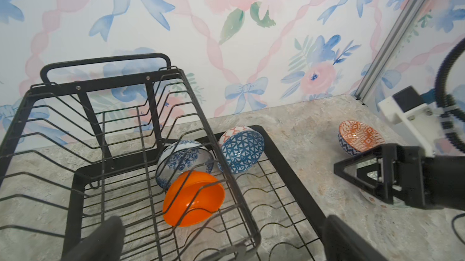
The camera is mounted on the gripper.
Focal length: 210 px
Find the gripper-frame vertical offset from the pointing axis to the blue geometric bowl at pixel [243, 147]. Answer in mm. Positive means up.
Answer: -196
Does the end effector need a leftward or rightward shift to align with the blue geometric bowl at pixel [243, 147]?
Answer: right
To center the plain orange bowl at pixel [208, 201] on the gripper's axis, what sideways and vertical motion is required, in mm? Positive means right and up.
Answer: -25, -234
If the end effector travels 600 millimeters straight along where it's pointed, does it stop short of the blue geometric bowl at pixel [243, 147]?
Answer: No
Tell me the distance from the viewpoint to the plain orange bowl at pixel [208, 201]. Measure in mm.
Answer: 391
